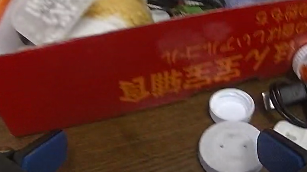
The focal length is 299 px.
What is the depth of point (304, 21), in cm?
19.4
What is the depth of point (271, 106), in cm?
18.8
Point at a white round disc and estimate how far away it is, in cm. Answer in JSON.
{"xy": [229, 150], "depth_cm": 16.4}
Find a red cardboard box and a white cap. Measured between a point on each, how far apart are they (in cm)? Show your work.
Red cardboard box: pixel (69, 78), depth ≈ 17.4 cm
White cap: pixel (232, 105), depth ≈ 19.6 cm
Offset across the image ≈ 10.5 cm
Depth offset = 19.6 − 17.4 = 2.2 cm
Distance = √(offset across the image² + depth offset²) = √(10.5² + 2.2²) = 10.7 cm
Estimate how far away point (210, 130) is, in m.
0.18
